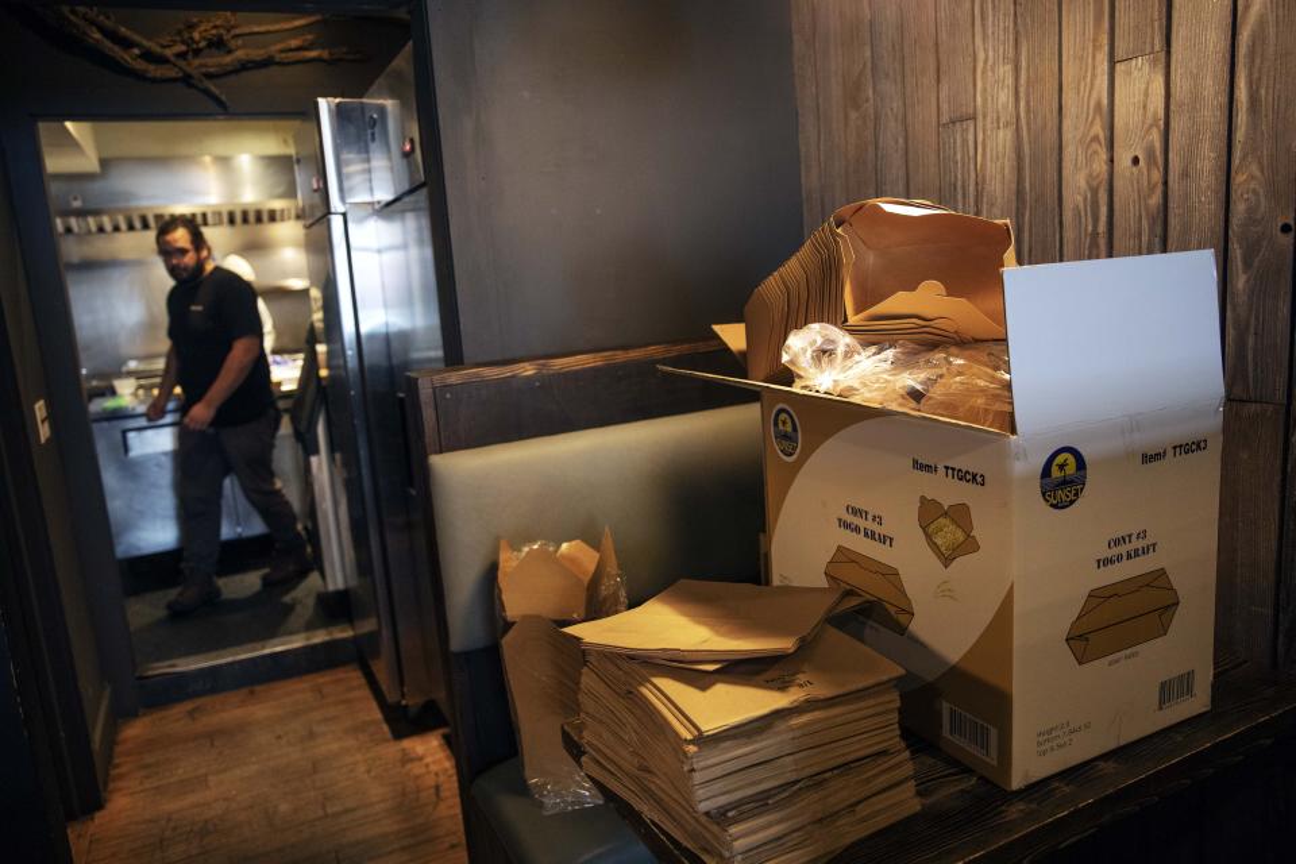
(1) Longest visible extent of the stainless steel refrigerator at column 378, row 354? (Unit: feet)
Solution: 5.8 feet
